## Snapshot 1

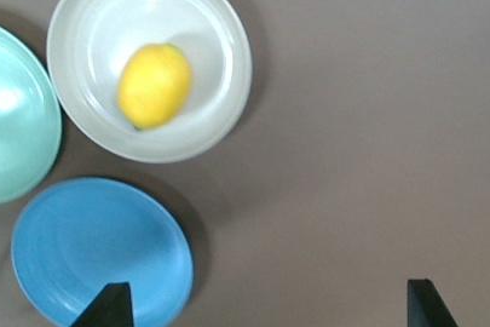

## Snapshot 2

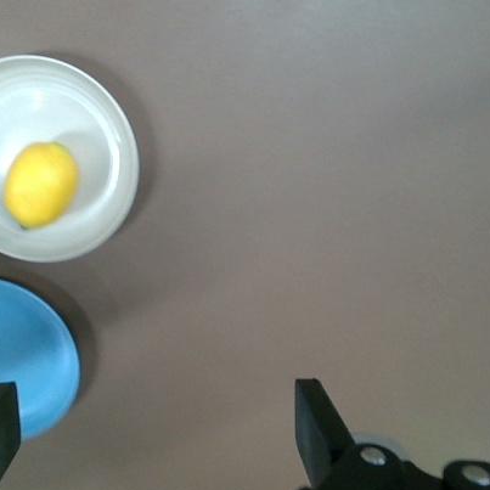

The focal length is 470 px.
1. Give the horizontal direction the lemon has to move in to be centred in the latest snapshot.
right
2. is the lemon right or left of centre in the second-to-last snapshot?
left
